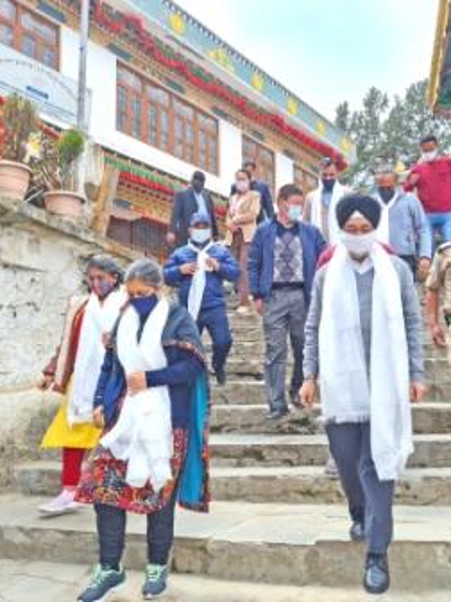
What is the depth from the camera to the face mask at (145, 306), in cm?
271.0
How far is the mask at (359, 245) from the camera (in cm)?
270.0
